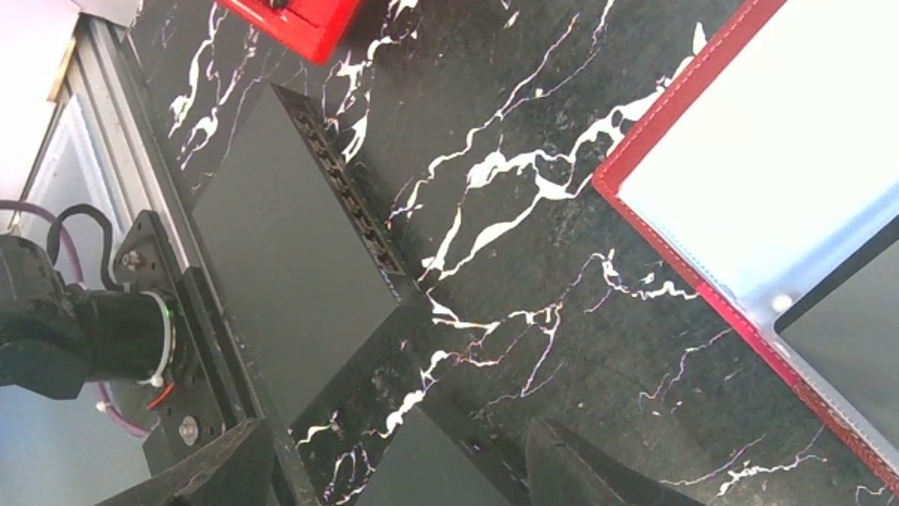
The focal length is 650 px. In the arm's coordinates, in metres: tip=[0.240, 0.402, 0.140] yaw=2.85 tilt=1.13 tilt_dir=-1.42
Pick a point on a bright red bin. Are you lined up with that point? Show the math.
Bright red bin: pixel (306, 26)
Where the gripper would land if lowered vertically: (620, 418)
Offset right in the image ≈ -0.154 m
Offset up in the image ≈ 0.206 m
Image right, in the arm's axes = (cos(yaw), sin(yaw)) = (cos(2.85), sin(2.85)) = (-0.958, 0.287)
Image up, in the arm's axes = (-sin(yaw), cos(yaw)) = (-0.287, -0.958)
Move = offset right × image right + offset up × image up = -0.154 × (-0.958, 0.287) + 0.206 × (-0.287, -0.958) = (0.088, -0.242) m
Goal = tip + move = (0.240, 0.402) + (0.088, -0.242) = (0.328, 0.160) m
Length of the move = √(0.088² + (-0.242)²) = 0.258 m
Lined up (within 0.02 m)? 0.258 ≥ 0.02, so no
